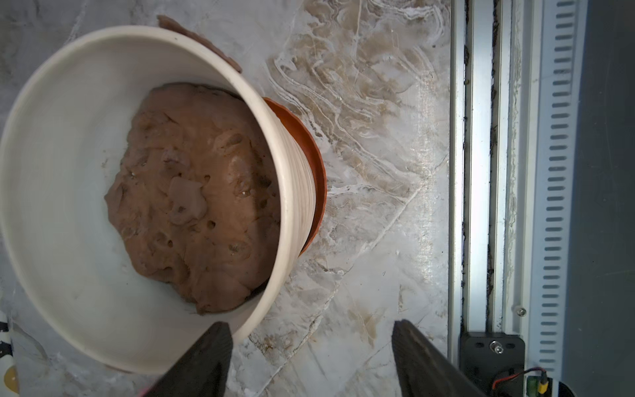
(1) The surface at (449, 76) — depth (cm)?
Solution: Approximately 27 cm
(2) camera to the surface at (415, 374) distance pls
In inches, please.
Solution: Approximately 3 in
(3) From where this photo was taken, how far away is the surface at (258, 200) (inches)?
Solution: Approximately 8 in
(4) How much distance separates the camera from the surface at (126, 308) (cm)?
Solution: Approximately 18 cm
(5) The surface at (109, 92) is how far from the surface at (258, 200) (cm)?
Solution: Approximately 13 cm
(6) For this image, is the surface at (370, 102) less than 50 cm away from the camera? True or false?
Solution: True
